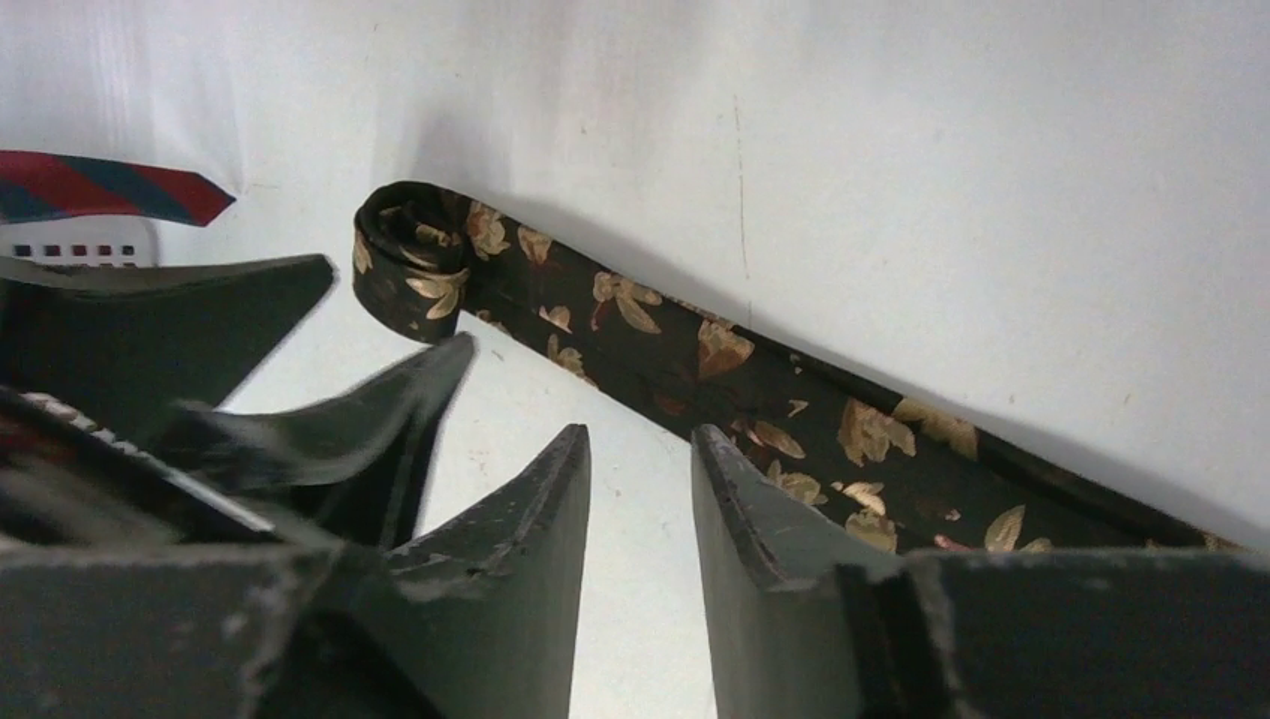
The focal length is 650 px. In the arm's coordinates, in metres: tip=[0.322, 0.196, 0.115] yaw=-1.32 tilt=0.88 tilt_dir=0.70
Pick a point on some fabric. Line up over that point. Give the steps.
Fabric: pixel (923, 483)
Going straight down, the gripper lands at: (759, 382)
Error right in the image: about 0.055 m
Error up in the image: about -0.031 m
Image right, in the arm's axes = (cos(yaw), sin(yaw)) = (cos(-1.32), sin(-1.32)) = (0.248, -0.969)
Image up, in the arm's axes = (-sin(yaw), cos(yaw)) = (0.969, 0.248)
Move = error right * image right + error up * image up = 0.055 * (0.248, -0.969) + (-0.031) * (0.969, 0.248) = (-0.016, -0.061) m
New position = tip + move = (0.322, 0.196) + (-0.016, -0.061) = (0.306, 0.135) m
Distance to move = sqrt((-0.016)^2 + (-0.061)^2) = 0.063 m
Lined up already (within 0.02 m)? 0.063 >= 0.02, so no
